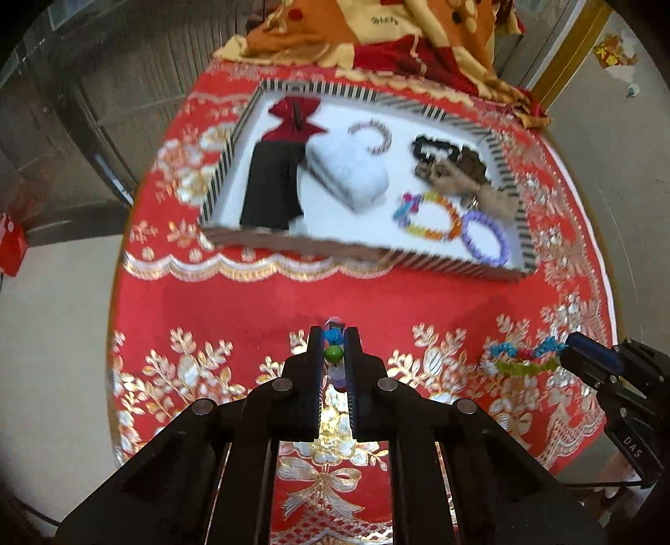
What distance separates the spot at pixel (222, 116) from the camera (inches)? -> Around 10.7 inches
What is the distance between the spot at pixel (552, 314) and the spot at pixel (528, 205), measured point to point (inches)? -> Around 6.6 inches
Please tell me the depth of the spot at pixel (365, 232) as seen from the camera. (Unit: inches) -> Around 9.3 inches
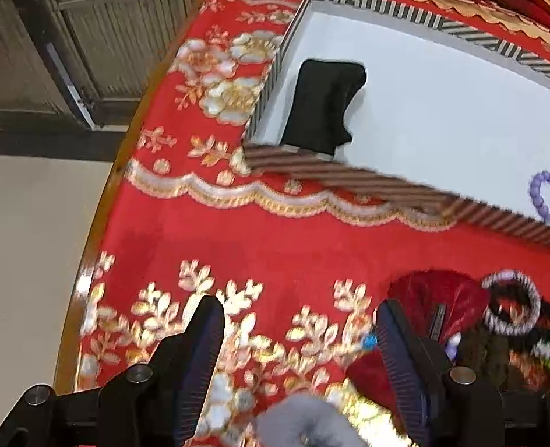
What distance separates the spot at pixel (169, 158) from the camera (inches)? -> Around 10.5 inches
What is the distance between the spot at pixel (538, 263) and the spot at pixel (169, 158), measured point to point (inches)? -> Around 12.2 inches
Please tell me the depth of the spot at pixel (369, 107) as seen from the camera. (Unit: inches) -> Around 11.5 inches
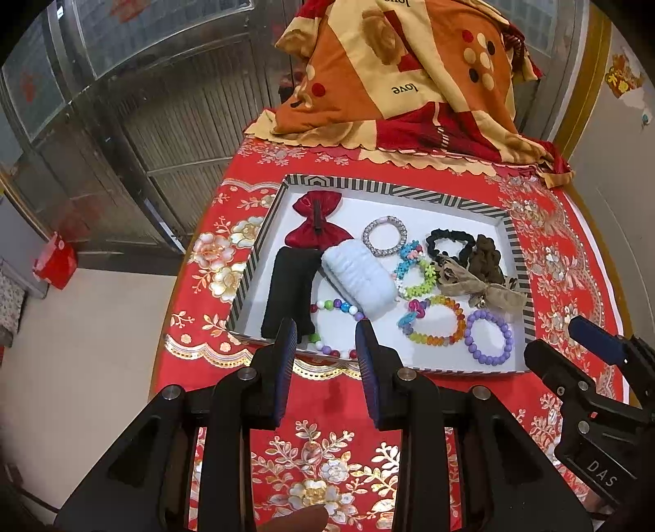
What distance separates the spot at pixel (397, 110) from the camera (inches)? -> Around 16.7 inches
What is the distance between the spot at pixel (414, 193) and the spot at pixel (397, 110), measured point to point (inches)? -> Around 9.6 inches
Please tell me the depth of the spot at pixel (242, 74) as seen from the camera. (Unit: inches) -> Around 20.9 inches
